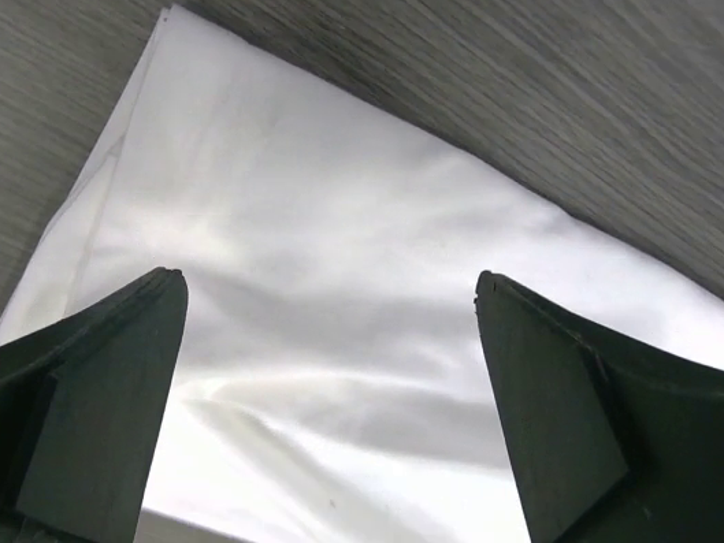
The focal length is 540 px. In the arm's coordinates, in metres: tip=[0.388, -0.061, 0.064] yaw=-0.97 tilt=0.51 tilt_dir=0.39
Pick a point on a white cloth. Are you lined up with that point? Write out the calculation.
White cloth: pixel (330, 234)
Where the gripper would land: (315, 217)
Offset right in the picture: about 0.006 m
Offset up in the picture: about -0.008 m
Picture right, in the arm's axes = (cos(yaw), sin(yaw)) = (cos(-0.97), sin(-0.97)) = (0.565, -0.825)
Picture up, in the arm's axes = (-sin(yaw), cos(yaw)) = (0.825, 0.565)
Move = offset right * picture right + offset up * picture up = 0.006 * (0.565, -0.825) + (-0.008) * (0.825, 0.565) = (-0.003, -0.009) m
New position = tip + move = (0.388, -0.061) + (-0.003, -0.009) = (0.385, -0.070) m
Length of the move = sqrt((-0.003)^2 + (-0.009)^2) = 0.009 m
Lined up (within 0.02 m)? 0.009 < 0.02, so yes
